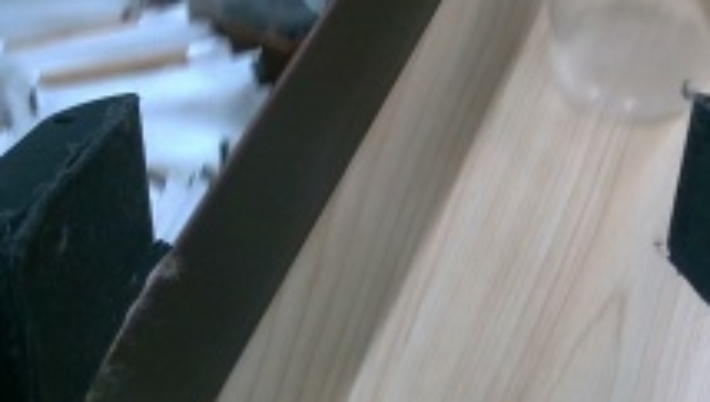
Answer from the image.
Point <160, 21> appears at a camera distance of 20.0 cm.
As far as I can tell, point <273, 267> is 21.0 cm from the camera.
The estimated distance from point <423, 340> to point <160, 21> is 11.6 cm.
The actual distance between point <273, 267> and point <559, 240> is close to 8.3 cm.
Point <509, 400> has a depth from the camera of 19.4 cm.
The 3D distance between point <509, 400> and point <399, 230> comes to 5.8 cm.
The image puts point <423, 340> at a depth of 20.4 cm.
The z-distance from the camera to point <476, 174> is 22.3 cm.
